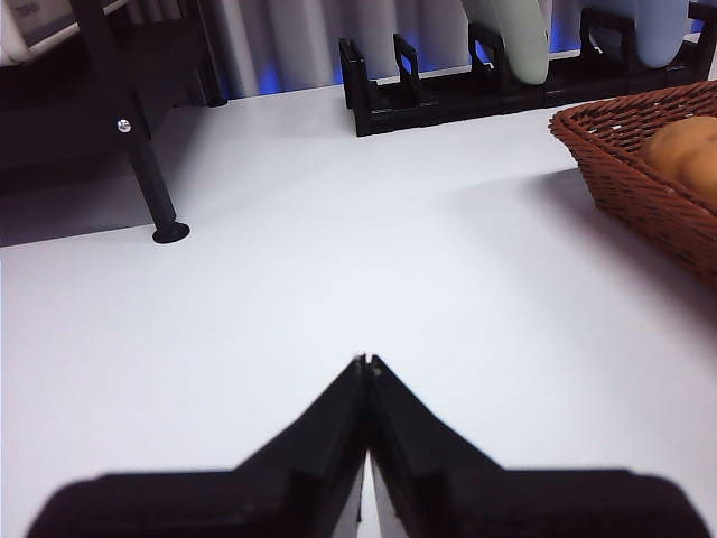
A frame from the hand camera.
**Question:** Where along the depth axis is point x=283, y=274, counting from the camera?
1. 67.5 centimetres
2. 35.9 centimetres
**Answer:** 2

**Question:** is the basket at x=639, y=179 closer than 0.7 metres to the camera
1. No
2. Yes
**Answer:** 2

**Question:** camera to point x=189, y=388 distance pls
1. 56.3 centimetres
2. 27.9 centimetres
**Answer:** 2

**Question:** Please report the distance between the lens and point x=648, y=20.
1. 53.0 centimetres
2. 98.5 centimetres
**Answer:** 1

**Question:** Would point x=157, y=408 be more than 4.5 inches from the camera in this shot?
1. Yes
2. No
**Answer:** 1

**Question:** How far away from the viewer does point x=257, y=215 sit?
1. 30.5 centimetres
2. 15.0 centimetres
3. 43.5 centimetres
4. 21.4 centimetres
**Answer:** 3

